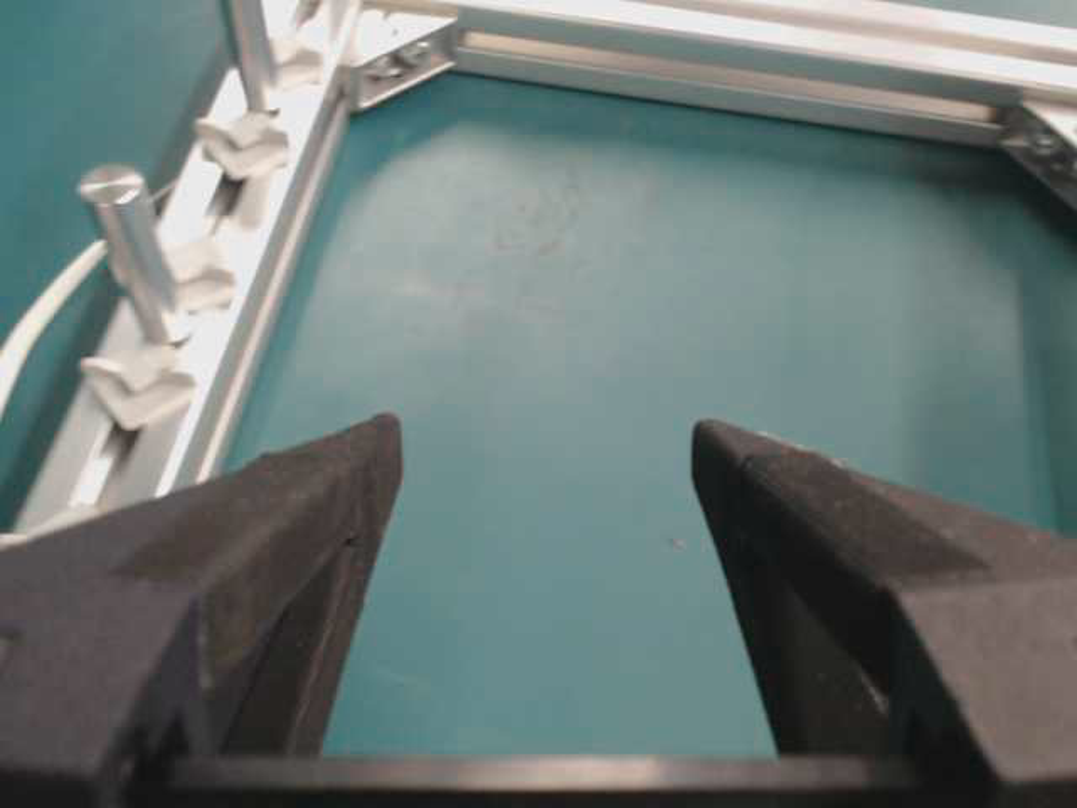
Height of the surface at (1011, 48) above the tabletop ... 1 inch
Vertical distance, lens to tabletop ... 10 inches
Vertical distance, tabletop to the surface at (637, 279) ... 0 inches
